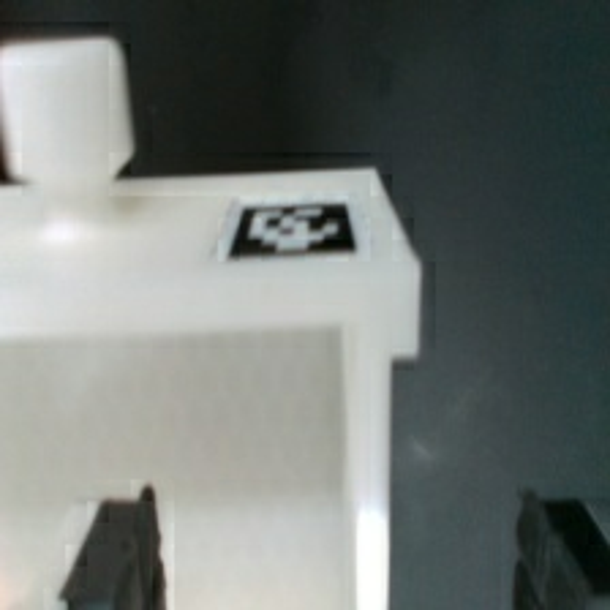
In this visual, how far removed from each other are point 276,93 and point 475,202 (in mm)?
70

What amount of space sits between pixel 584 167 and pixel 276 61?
0.339ft

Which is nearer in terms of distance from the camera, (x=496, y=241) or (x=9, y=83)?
(x=9, y=83)

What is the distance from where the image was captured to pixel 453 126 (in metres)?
0.14

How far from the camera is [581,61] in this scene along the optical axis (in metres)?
0.14

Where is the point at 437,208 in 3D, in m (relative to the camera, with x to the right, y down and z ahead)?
(0.043, -0.018, 0.146)

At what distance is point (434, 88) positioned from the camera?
137 mm

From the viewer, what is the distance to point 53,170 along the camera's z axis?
0.07m

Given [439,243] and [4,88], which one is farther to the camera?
[439,243]

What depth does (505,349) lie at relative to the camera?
15.8cm

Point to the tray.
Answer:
(191,409)

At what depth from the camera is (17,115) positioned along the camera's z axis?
0.07 metres

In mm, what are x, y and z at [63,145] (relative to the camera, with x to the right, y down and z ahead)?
(-42, -15, 74)

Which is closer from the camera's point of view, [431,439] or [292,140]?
[292,140]

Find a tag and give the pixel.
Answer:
(295, 232)

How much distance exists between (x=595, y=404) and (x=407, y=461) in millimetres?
71

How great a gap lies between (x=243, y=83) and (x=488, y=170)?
3.22 inches

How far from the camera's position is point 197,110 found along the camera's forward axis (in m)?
0.14

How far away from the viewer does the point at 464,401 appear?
0.533 feet
